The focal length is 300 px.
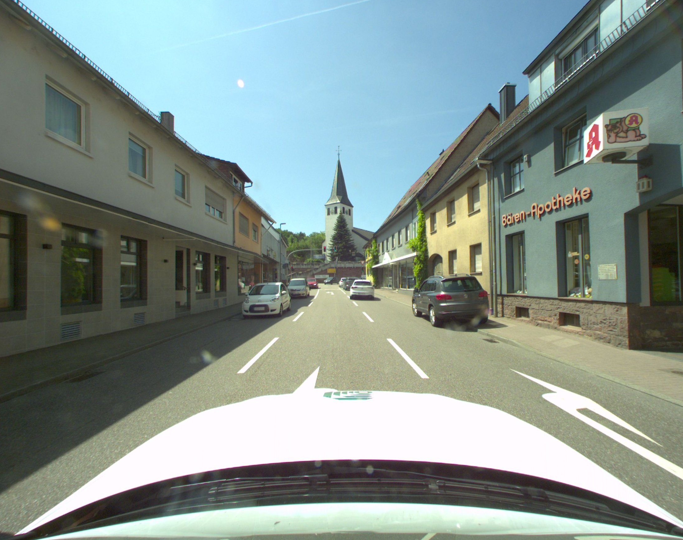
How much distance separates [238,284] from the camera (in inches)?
731

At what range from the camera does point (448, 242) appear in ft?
52.6

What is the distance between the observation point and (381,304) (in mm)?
17794

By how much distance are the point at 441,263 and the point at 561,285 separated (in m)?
9.72

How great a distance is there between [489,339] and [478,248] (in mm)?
6440

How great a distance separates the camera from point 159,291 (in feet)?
35.5

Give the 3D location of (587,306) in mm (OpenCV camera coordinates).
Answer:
(6121, 902, 7418)

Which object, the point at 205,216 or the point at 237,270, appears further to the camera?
the point at 237,270

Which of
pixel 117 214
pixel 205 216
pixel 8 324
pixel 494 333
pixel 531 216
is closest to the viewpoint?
pixel 8 324

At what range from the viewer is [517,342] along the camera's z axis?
23.6ft

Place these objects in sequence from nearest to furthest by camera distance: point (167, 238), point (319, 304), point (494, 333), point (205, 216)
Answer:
point (494, 333), point (167, 238), point (205, 216), point (319, 304)

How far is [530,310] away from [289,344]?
7.73 metres

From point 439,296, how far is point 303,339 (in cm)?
472

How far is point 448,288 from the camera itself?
9.58 meters

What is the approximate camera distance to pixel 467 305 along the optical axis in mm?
9369

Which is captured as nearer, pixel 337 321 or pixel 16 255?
pixel 16 255

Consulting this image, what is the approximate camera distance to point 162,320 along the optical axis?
1094 cm

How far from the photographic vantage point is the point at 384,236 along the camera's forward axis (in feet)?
110

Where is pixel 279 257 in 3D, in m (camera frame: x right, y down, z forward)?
(-7.79, -1.53, 37.57)

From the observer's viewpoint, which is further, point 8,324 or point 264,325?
point 264,325

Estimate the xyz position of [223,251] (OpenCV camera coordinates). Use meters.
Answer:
(-6.06, -0.94, 15.51)

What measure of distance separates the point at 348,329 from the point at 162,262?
7.34m

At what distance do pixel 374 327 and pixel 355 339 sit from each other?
220cm
